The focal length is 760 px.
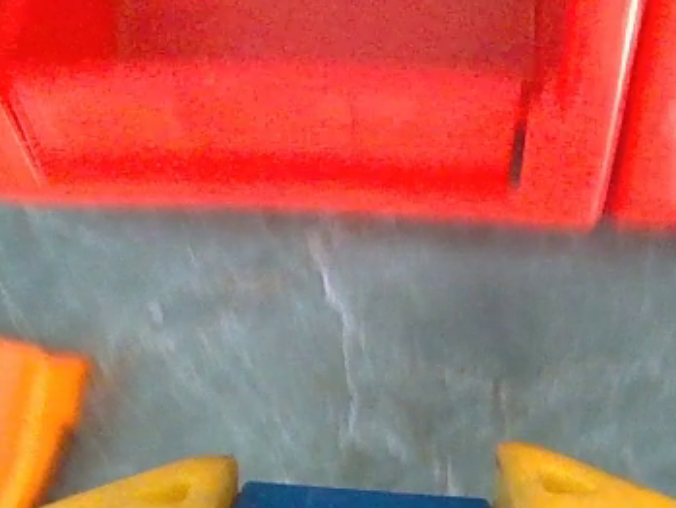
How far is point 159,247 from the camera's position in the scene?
17.6 centimetres

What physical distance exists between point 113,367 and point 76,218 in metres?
0.036

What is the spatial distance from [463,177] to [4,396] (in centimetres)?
10.8

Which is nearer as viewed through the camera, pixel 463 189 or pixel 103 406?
pixel 463 189

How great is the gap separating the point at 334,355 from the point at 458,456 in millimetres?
33

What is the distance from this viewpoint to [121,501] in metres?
0.079

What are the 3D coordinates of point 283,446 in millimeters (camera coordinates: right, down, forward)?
(-11, 41, 166)

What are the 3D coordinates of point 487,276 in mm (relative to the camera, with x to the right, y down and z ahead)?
(32, 5, 162)

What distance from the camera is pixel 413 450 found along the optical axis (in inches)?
6.36

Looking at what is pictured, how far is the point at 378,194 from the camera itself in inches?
5.37

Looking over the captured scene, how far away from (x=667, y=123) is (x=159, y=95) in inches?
3.30

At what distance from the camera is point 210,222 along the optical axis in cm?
17.4

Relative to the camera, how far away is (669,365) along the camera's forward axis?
15.4 centimetres

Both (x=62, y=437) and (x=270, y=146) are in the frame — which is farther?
(x=62, y=437)

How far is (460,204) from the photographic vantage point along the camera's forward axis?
0.133m

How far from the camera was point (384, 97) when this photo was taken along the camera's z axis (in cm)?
12.4

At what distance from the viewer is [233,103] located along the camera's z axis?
131mm

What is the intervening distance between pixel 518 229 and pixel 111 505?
0.109 m

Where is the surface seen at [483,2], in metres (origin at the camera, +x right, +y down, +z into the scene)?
(0.033, -0.056, 0.166)

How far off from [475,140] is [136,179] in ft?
0.207

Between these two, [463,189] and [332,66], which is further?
[332,66]
